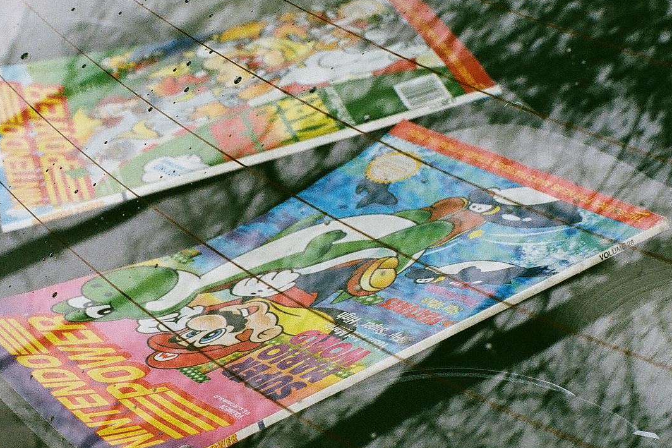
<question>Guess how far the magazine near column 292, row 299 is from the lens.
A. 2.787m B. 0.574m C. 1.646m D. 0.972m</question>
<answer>B</answer>
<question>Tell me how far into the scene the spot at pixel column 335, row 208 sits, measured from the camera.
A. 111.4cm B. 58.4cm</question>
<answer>B</answer>
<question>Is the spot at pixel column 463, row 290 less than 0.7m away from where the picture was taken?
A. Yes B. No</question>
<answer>A</answer>
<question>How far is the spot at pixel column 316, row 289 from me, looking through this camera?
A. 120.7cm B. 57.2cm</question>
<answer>B</answer>
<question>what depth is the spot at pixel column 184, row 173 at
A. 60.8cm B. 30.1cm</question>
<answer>A</answer>
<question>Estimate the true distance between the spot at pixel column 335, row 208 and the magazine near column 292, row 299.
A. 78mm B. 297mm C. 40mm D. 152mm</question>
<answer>C</answer>
